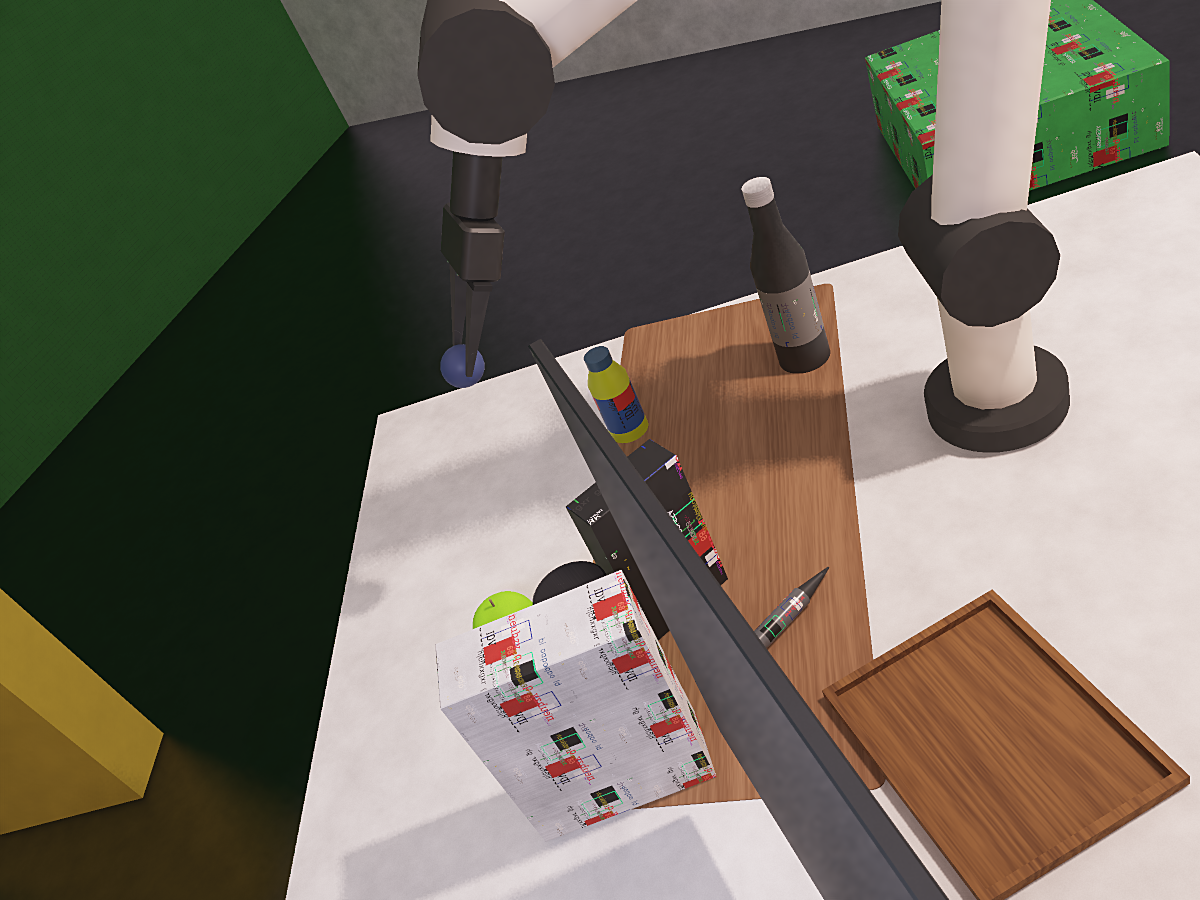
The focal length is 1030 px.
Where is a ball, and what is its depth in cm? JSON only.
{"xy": [457, 367], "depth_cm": 92.2}
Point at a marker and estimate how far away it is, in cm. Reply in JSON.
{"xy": [788, 610], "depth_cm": 92.9}
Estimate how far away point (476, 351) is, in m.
0.907
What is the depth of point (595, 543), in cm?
89.5
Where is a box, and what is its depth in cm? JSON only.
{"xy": [574, 707], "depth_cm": 76.5}
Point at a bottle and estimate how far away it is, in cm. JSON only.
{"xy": [784, 284], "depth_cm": 110.5}
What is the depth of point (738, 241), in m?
2.860
